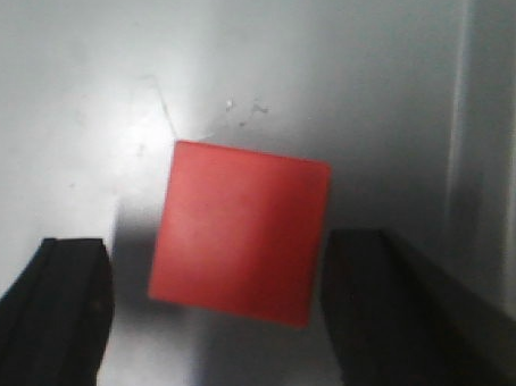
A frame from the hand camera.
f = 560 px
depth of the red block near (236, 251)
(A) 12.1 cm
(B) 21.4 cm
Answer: (A) 12.1 cm
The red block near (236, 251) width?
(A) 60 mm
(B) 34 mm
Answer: (B) 34 mm
